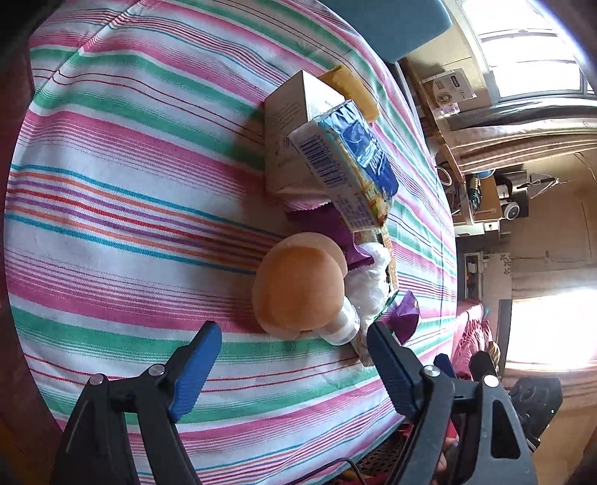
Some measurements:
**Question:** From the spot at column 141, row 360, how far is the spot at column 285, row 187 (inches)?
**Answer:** 5.4 inches

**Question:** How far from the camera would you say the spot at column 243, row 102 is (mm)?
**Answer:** 149 millimeters

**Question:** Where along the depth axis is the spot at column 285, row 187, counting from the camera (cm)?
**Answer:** 14.6 centimeters

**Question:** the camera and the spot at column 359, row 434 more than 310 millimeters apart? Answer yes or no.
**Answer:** No

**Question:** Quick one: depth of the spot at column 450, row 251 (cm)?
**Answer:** 52.0 centimeters

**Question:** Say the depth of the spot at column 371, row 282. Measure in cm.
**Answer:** 18.6 centimeters

